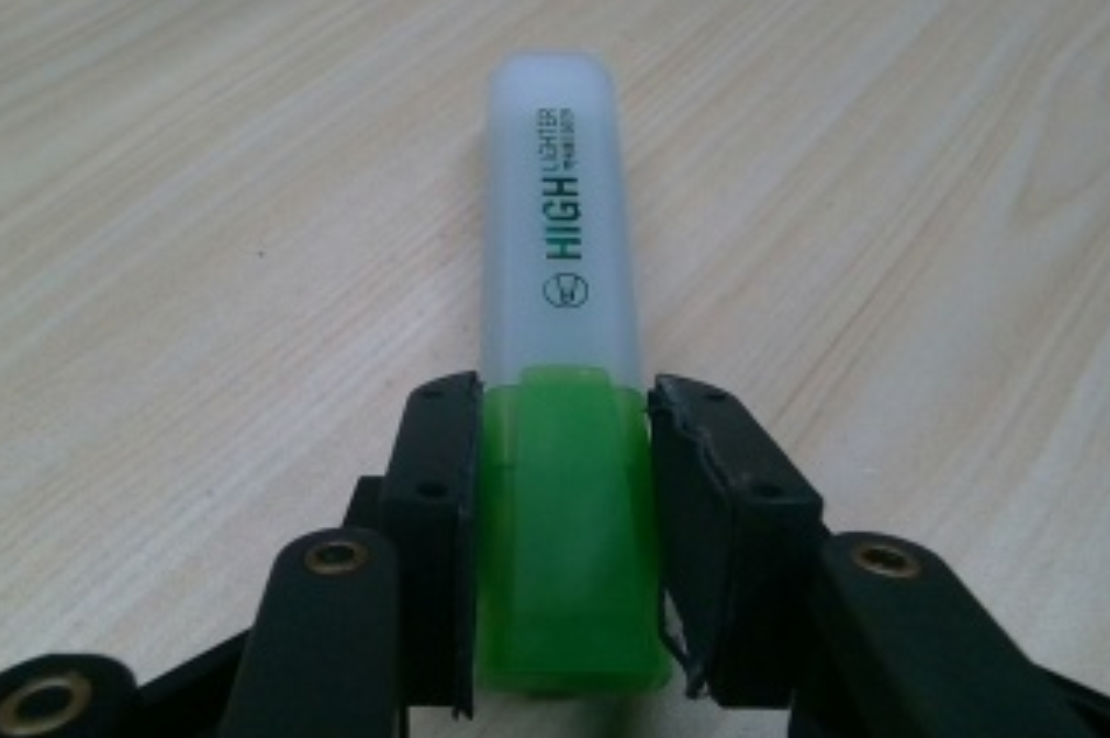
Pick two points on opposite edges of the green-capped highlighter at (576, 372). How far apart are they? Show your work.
True size ~ 2.0 cm
Edges: (484, 372), (639, 372)
Apparent size = 639 - 484 = 155 px
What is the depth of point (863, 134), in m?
0.168
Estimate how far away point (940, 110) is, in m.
0.172
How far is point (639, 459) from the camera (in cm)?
9.5
